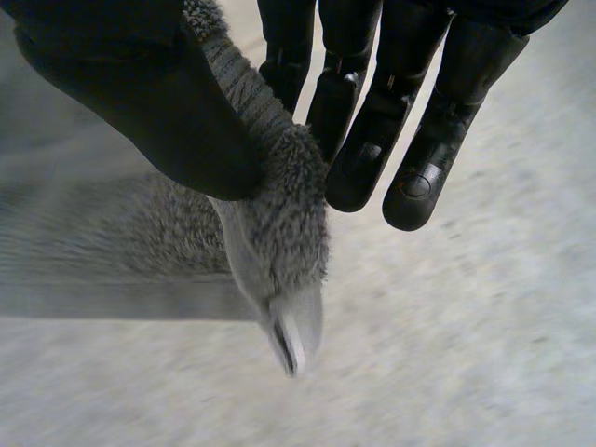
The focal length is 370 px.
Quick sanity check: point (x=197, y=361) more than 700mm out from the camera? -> No.
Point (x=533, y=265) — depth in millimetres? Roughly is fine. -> 655
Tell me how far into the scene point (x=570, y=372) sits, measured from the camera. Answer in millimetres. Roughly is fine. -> 608
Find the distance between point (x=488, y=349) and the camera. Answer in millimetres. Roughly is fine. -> 591
